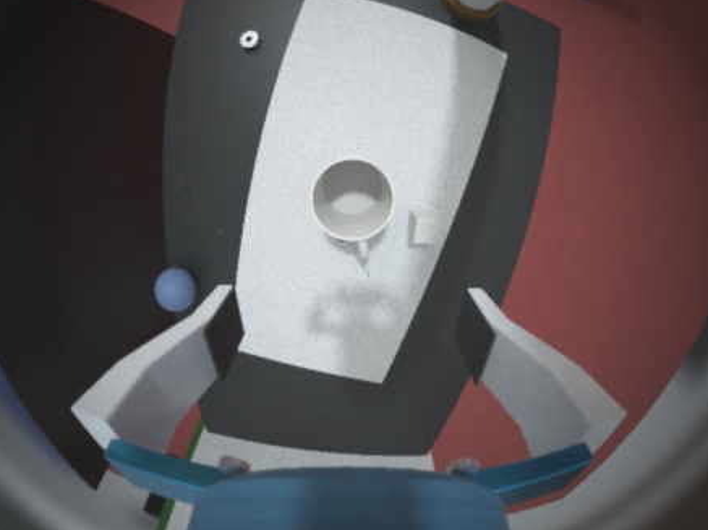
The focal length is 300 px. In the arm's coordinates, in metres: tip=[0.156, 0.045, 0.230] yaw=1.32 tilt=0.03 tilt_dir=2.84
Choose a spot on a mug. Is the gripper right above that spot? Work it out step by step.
Mug: at (352, 200)
Going straight down, the gripper lands at: (351, 191)
Offset right in the image: about 0.002 m
Offset up in the image: about -0.011 m
Image right, in the arm's axes = (cos(yaw), sin(yaw)) = (cos(1.32), sin(1.32)) = (0.248, 0.969)
Image up, in the arm's axes = (-sin(yaw), cos(yaw)) = (-0.969, 0.248)
Move = offset right * image right + offset up * image up = 0.002 * (0.248, 0.969) + (-0.011) * (-0.969, 0.248) = (0.011, -0.001) m
Goal = tip + move = (0.156, 0.045) + (0.011, -0.001) = (0.167, 0.044) m
Length of the move = sqrt(0.011^2 + (-0.001)^2) = 0.011 m
Lined up (within 0.02 m)? 0.011 < 0.02, so yes
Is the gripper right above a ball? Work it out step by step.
Ball: at (175, 289)
Going straight down, the gripper lands at: (351, 191)
Offset right in the image: about -0.248 m
Offset up in the image: about -0.118 m
Image right, in the arm's axes = (cos(yaw), sin(yaw)) = (cos(1.32), sin(1.32)) = (0.248, 0.969)
Image up, in the arm's axes = (-sin(yaw), cos(yaw)) = (-0.969, 0.248)
Move = offset right * image right + offset up * image up = -0.248 * (0.248, 0.969) + (-0.118) * (-0.969, 0.248) = (0.053, -0.270) m
Goal = tip + move = (0.156, 0.045) + (0.053, -0.270) = (0.209, -0.225) m
Length of the move = sqrt(0.053^2 + (-0.270)^2) = 0.275 m
Lined up (within 0.02 m)? 0.275 >= 0.02, so no
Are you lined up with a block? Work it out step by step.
Block: at (425, 226)
Going straight down, the gripper lands at: (351, 191)
Offset right in the image: about 0.090 m
Offset up in the image: about -0.032 m
Image right, in the arm's axes = (cos(yaw), sin(yaw)) = (cos(1.32), sin(1.32)) = (0.248, 0.969)
Image up, in the arm's axes = (-sin(yaw), cos(yaw)) = (-0.969, 0.248)
Move = offset right * image right + offset up * image up = 0.090 * (0.248, 0.969) + (-0.032) * (-0.969, 0.248) = (0.053, 0.079) m
Goal = tip + move = (0.156, 0.045) + (0.053, 0.079) = (0.209, 0.124) m
Length of the move = sqrt(0.053^2 + 0.079^2) = 0.095 m
Lined up (within 0.02 m)? 0.095 >= 0.02, so no
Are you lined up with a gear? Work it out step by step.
Gear: at (248, 38)
Going straight down, the gripper lands at: (351, 191)
Offset right in the image: about -0.133 m
Offset up in the image: about 0.215 m
Image right, in the arm's axes = (cos(yaw), sin(yaw)) = (cos(1.32), sin(1.32)) = (0.248, 0.969)
Image up, in the arm's axes = (-sin(yaw), cos(yaw)) = (-0.969, 0.248)
Move = offset right * image right + offset up * image up = -0.133 * (0.248, 0.969) + 0.215 * (-0.969, 0.248) = (-0.241, -0.076) m
Goal = tip + move = (0.156, 0.045) + (-0.241, -0.076) = (-0.085, -0.031) m
Length of the move = sqrt((-0.241)^2 + (-0.076)^2) = 0.253 m
Lined up (within 0.02 m)? 0.253 >= 0.02, so no
